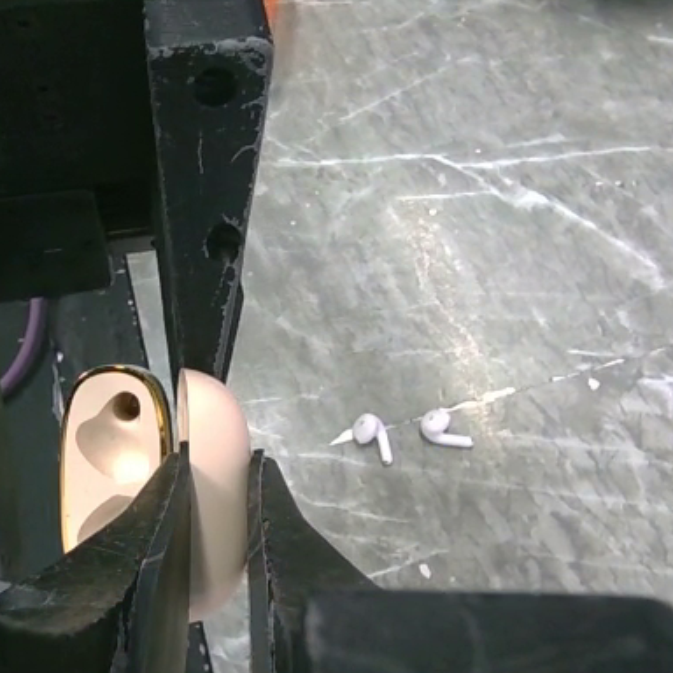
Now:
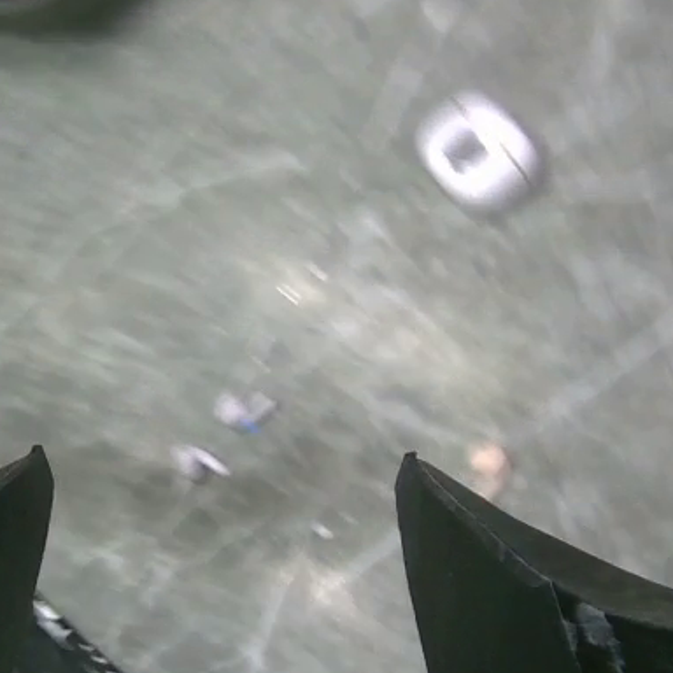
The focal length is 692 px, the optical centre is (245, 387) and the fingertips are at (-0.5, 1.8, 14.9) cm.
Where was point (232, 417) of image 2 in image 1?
[430, 426]
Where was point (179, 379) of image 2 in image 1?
[408, 352]
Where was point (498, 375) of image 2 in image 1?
[659, 591]
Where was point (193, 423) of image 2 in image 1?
[392, 397]
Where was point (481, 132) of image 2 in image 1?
out of view
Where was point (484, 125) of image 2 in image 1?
out of view
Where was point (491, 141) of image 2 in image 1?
out of view
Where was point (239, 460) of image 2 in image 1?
[405, 459]
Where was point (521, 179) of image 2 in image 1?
out of view
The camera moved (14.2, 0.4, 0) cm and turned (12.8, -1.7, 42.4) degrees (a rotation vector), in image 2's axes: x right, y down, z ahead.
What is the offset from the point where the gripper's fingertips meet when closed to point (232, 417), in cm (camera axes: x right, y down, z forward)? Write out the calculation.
Same point in image 1: (430, 426)
Lens distortion: small
Corrected for the turn = (430, 426) rotated by (-12.8, 1.7, -42.4) degrees = (486, 424)
Parallax in x = 486 - 232 = 254 px
Pixels from centre = 486 - 245 = 241 px
Depth = (focal length × move right - pixels from centre × move ahead) / parallax = (692 × 14.2 - 241 × 0) / 254 = (9826.4 - 0) / 254 = 9826.4 / 254 = 38.7 cm
Right of the camera = (x - centre x) × depth / focal length = (232 - 245) × 38.7 / 692 = -0.7 cm
Down from the camera = (y - centre y) × depth / focal length = (417 - 387) × 38.7 / 692 = 1.7 cm
From the fingertips = (right, down, depth) - fingertips = (-0.7, 1.7, 38.7) - (-0.5, 1.8, 14.9) = (-0.2, -0.1, 23.8) cm
If I closed now, would that point be between the fingertips? no
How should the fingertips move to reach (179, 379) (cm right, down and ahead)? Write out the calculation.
Same point in image 1: (408, 352)
Lens distortion: small
Corrected for the turn = (408, 352) rotated by (-12.8, 1.7, -42.4) degrees = (415, 385)
Parallax in x = 415 - 179 = 236 px
Pixels from centre = 415 - 245 = 170 px
Depth = (focal length × move right - pixels from centre × move ahead) / parallax = (692 × 14.2 - 170 × 0) / 236 = (9826.4 - 0) / 236 = 9826.4 / 236 = 41.6 cm
Right of the camera = (x - centre x) × depth / focal length = (179 - 245) × 41.6 / 692 = -4.0 cm
Down from the camera = (y - centre y) × depth / focal length = (379 - 387) × 41.6 / 692 = -0.5 cm
From the fingertips = (right, down, depth) - fingertips = (-4.0, -0.5, 41.6) - (-0.5, 1.8, 14.9) = (-3.5, -2.3, 26.7) cm
If I closed now, would that point be between the fingertips? no
